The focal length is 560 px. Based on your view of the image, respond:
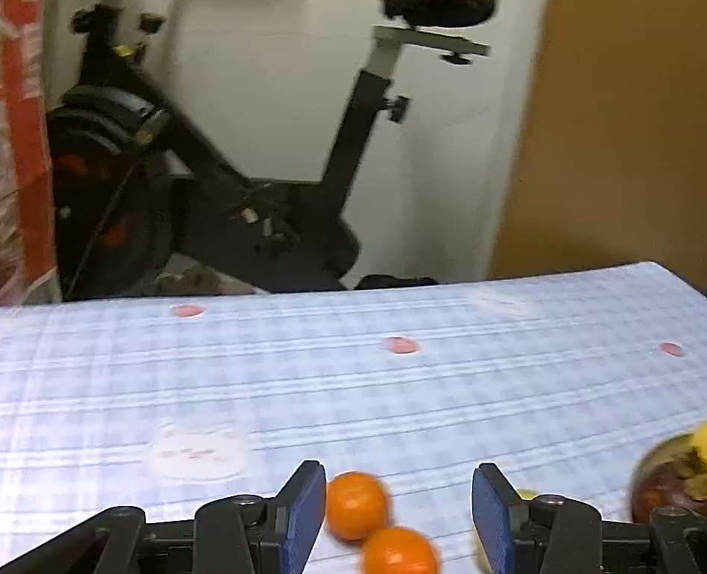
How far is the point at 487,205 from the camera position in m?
1.295

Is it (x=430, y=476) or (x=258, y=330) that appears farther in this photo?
(x=258, y=330)

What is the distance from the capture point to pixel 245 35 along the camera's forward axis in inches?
47.43

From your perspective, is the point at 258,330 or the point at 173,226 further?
the point at 173,226

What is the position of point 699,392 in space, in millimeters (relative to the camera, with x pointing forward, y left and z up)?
(401, -291, -84)

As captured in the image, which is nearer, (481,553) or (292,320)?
(481,553)

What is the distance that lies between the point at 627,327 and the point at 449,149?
84.8 cm

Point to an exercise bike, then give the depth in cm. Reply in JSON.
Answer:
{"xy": [294, 233], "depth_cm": 109.7}

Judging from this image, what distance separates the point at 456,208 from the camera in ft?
4.310

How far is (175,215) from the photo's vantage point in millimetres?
1141

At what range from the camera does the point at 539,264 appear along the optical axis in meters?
0.697

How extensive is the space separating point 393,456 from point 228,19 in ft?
3.896

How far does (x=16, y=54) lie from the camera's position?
827 millimetres

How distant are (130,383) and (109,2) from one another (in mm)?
938

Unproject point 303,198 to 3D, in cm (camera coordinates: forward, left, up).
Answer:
(107.2, 9.8, 17.2)

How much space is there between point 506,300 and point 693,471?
0.293 m

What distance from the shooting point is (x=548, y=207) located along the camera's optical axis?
65.9cm

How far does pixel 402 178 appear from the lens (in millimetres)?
1294
